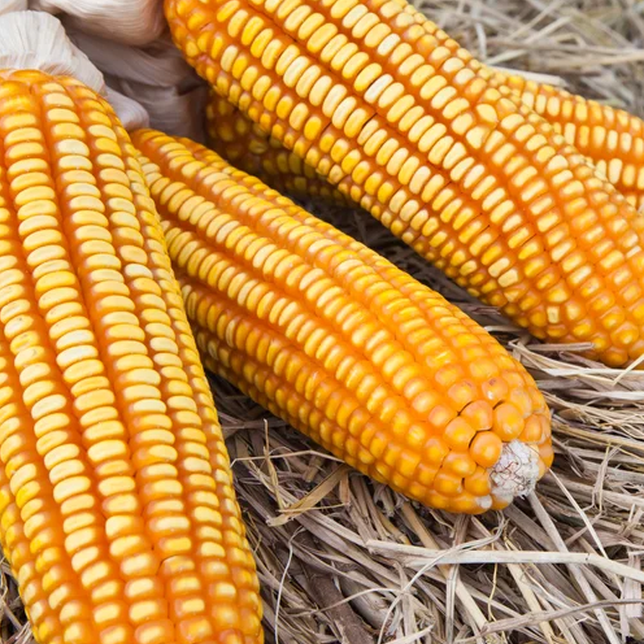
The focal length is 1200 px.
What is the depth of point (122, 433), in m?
0.298
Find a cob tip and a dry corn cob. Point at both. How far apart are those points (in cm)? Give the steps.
Cob tip: at (514, 471), depth ≈ 32.9 cm
Dry corn cob: at (343, 338), depth ≈ 34.4 cm
Gap in the image plane ≈ 5.9 cm
Depth gap = 34.4 - 32.9 = 1.5 cm
Straight-line distance = √(gap in the image plane² + depth gap²) = √(5.9² + 1.5²) = 6.1 cm
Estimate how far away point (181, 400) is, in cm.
31.0
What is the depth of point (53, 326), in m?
0.307
